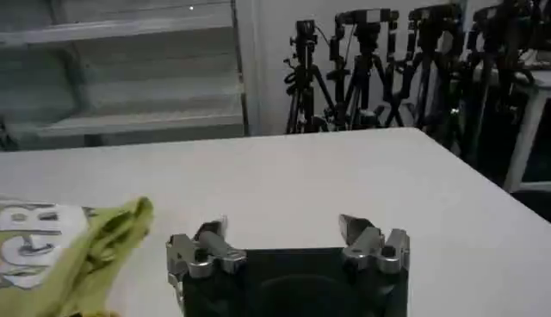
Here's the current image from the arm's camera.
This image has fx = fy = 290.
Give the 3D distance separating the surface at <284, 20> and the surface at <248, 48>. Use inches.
24.7 in

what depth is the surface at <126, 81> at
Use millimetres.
1456 mm

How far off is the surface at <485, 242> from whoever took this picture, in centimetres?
32.7 cm

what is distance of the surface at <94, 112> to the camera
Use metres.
1.378 m

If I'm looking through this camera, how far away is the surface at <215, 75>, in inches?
56.6 in

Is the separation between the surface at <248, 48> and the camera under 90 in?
Yep

